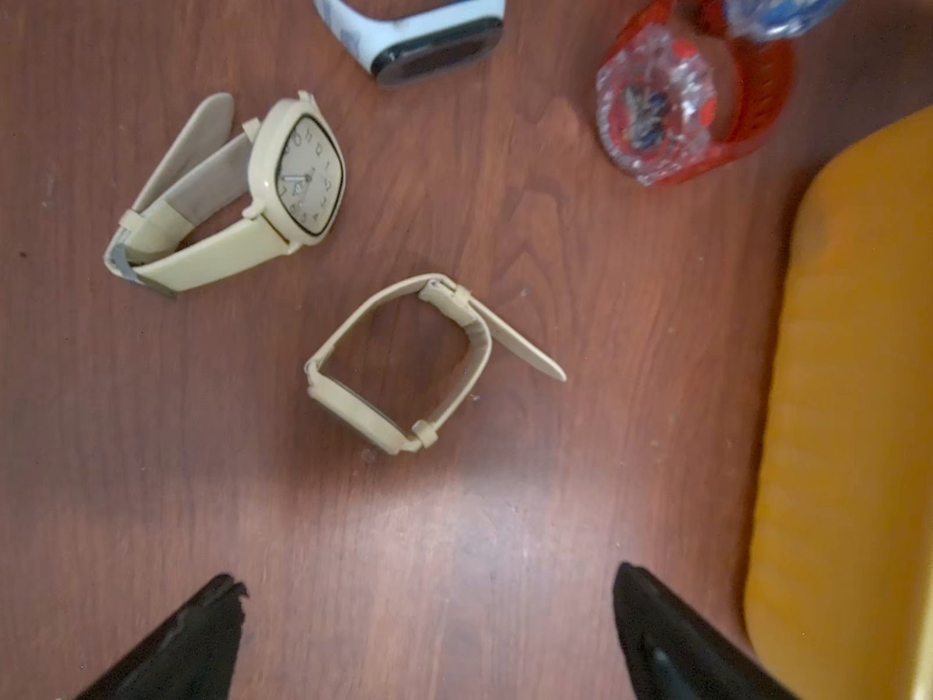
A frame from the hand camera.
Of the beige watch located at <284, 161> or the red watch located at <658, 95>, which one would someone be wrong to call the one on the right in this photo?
the beige watch
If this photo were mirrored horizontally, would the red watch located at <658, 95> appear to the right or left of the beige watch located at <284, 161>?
left
